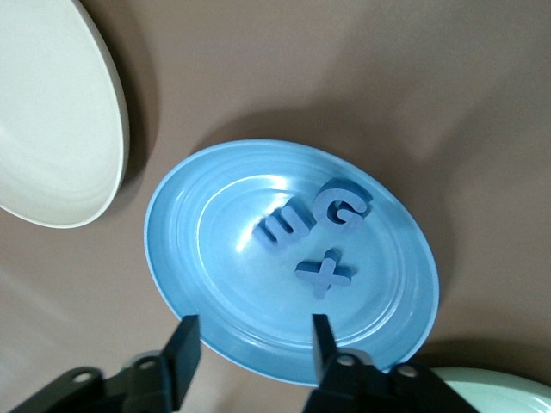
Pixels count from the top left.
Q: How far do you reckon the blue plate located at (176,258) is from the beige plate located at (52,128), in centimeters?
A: ~14 centimeters
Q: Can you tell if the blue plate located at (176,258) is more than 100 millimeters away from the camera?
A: Yes
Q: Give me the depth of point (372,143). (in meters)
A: 0.19 meters, roughly.
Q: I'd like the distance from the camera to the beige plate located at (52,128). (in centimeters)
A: Estimated at 25 centimeters.
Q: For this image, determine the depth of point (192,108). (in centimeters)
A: 21 centimeters, roughly.
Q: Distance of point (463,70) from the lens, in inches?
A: About 6 inches.
